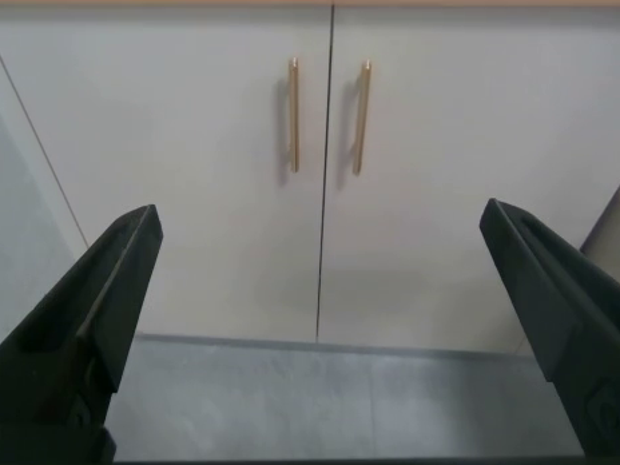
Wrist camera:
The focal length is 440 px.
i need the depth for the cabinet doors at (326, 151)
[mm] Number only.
572
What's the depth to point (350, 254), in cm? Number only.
71
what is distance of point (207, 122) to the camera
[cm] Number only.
54
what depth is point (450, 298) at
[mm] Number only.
784
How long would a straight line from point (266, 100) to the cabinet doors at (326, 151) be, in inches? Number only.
4
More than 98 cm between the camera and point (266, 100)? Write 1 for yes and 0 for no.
0
